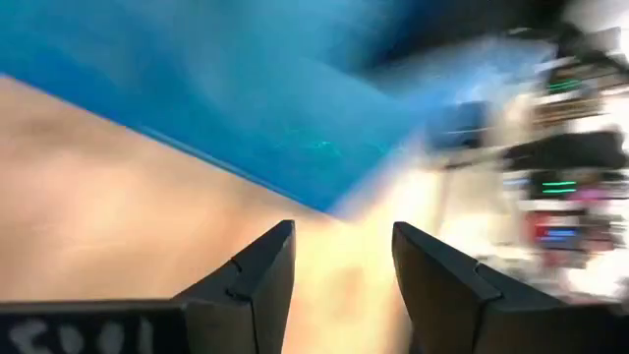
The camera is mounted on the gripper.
Depth estimate for the spot at pixel (92,259), please.
1: 0.052 m
2: 0.110 m
Answer: 2: 0.110 m
Need to know the nearer one: the spot at pixel (212,206) or the spot at pixel (347,322).
1: the spot at pixel (212,206)
2: the spot at pixel (347,322)
Answer: 1: the spot at pixel (212,206)
is the spot at pixel (191,202) nearer to camera compared to the spot at pixel (49,175)
1: Yes
2: No
Answer: 2: No
